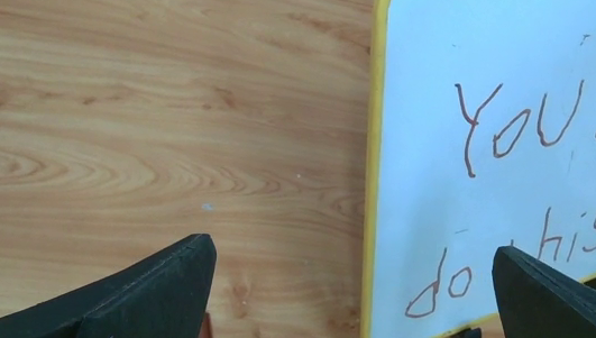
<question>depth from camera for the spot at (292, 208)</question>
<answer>About 42.0 centimeters.</answer>
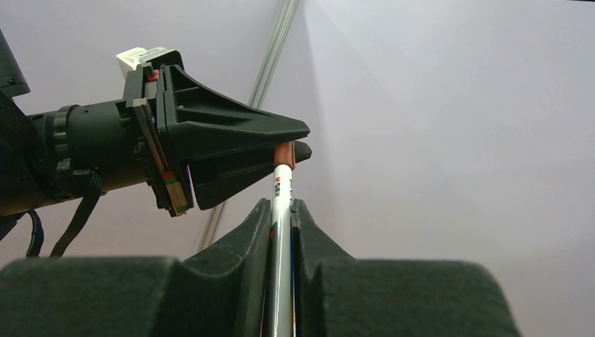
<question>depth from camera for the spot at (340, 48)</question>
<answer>About 77.3 centimeters.</answer>
